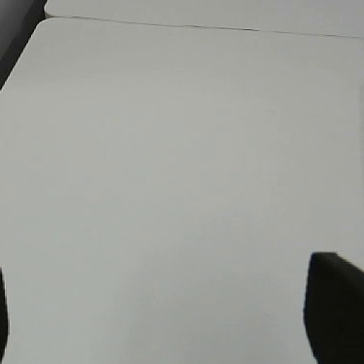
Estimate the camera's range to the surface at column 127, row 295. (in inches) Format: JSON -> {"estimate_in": 15.5}
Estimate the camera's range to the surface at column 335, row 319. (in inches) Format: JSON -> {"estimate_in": 4.3}
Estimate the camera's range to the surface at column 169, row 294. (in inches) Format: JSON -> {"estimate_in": 15.7}
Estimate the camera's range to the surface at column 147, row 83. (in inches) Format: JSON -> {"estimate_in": 22.3}
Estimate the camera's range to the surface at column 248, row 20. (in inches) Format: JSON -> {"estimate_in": 26.1}
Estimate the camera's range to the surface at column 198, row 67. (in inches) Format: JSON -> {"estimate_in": 23.3}
